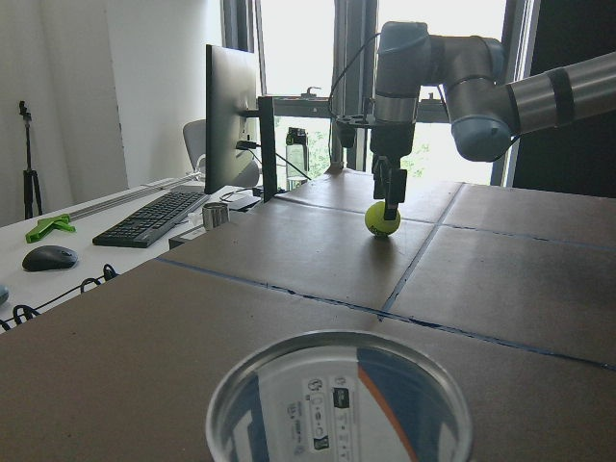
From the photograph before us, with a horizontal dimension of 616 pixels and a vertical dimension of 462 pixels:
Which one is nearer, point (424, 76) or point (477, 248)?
point (424, 76)

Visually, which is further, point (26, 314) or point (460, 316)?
point (26, 314)

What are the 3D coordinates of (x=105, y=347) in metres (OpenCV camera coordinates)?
(-0.234, 0.132, 0.517)

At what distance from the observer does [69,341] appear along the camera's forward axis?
0.529 m

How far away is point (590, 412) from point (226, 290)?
0.457 m

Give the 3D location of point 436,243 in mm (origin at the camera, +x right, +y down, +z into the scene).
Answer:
(236, 19, 827)

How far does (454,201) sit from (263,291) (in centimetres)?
63.2

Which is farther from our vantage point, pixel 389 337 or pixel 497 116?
pixel 497 116

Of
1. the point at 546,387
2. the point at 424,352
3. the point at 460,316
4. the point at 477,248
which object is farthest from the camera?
the point at 477,248

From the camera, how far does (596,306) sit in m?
0.609

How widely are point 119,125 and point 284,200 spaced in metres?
1.465

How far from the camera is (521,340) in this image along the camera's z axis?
533 millimetres

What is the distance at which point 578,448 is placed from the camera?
1.247ft

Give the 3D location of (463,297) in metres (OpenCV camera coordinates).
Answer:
(0.218, 0.091, 0.631)

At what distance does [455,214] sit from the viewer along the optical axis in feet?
3.276

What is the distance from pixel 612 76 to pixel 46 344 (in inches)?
31.24

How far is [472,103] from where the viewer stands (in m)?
0.651

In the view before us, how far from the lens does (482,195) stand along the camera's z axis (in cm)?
114.8

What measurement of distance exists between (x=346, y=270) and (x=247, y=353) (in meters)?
0.258

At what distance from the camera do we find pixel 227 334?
1.782 feet

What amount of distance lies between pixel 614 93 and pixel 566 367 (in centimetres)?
37.6

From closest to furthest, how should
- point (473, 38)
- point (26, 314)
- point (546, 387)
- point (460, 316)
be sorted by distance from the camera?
point (546, 387) → point (460, 316) → point (26, 314) → point (473, 38)

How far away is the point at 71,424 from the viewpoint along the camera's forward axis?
403 mm
